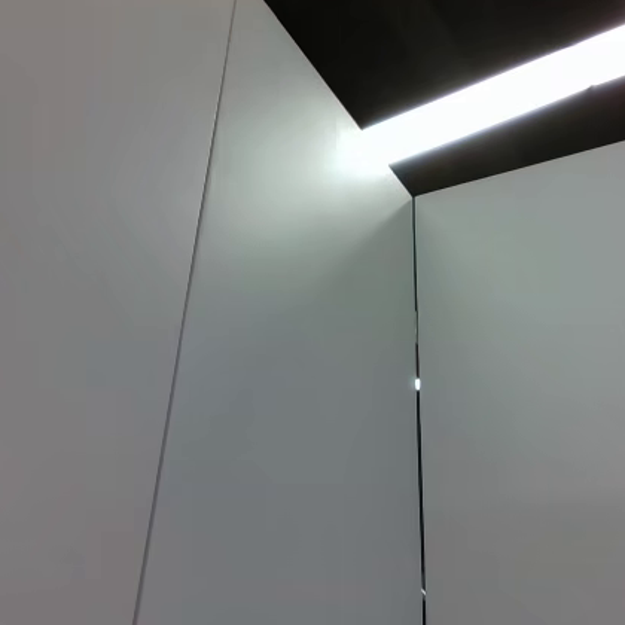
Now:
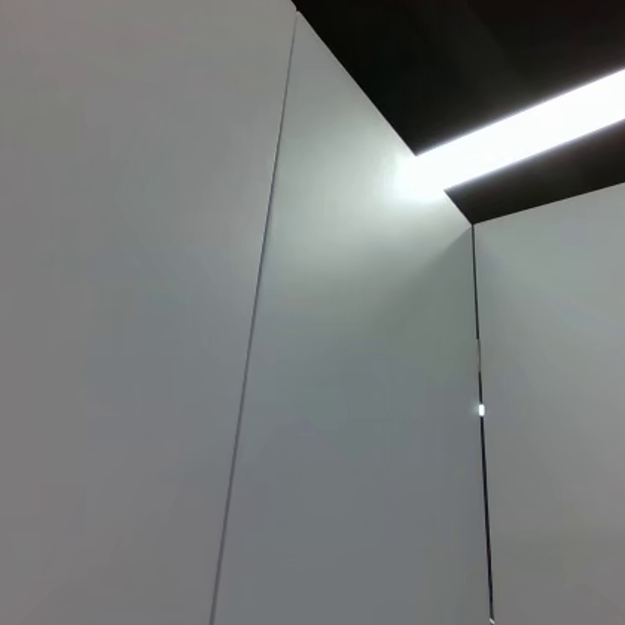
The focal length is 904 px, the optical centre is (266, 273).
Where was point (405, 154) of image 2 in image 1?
[349, 126]
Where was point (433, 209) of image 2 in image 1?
[376, 182]
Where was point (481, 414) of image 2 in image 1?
[417, 388]
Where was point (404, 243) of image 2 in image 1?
[344, 215]
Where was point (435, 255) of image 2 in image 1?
[375, 228]
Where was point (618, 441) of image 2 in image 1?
[550, 414]
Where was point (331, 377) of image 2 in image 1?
[268, 349]
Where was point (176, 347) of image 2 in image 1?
[108, 317]
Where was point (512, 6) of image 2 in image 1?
out of view
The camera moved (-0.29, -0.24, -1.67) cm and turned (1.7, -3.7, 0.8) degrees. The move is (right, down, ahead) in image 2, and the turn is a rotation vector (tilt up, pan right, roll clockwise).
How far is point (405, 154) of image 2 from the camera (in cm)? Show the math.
Match in image 1: (349, 126)
Lens distortion: small
Without the rotation = (349, 126) rotated by (-1.7, 3.7, -0.8) degrees = (406, 151)
Shift in y = 151 - 154 = -3 px, too small to triangulate
Estimated depth ≈ 106.3 cm
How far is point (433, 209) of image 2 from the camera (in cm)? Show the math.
Match in image 1: (376, 182)
Lens distortion: small
Without the rotation = (376, 182) rotated by (-1.7, 3.7, -0.8) degrees = (434, 206)
Shift in y = 206 - 209 = -3 px, too small to triangulate
Estimated depth ≈ 109.9 cm
